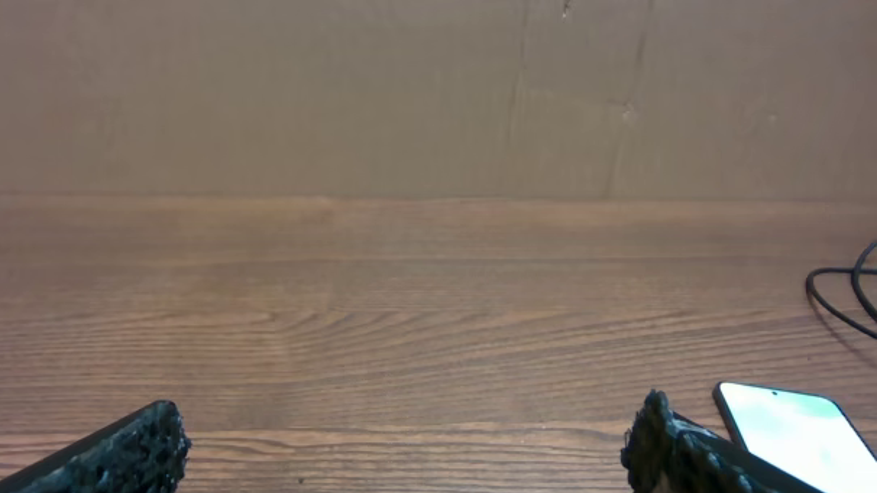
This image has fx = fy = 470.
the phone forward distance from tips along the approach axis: 154 millimetres
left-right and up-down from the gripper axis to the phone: 243 millimetres right and 157 millimetres down
